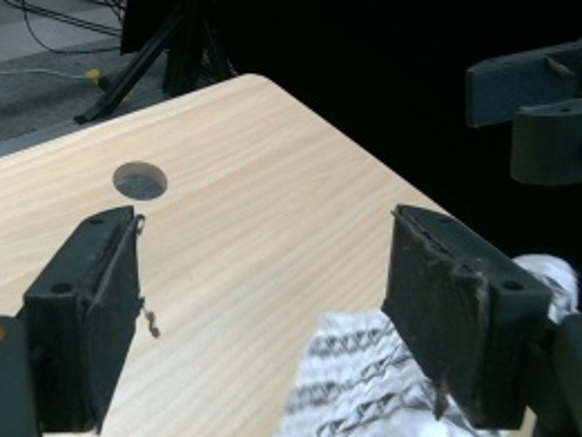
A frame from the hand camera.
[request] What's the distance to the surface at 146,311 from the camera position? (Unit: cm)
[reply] 33.8
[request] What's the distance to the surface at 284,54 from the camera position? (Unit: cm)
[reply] 126.9
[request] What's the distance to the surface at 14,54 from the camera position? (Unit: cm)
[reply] 142.0
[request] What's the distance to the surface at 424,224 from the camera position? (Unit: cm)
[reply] 9.9
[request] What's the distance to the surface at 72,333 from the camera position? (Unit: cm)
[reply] 6.7
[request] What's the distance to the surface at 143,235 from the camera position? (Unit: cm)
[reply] 38.2
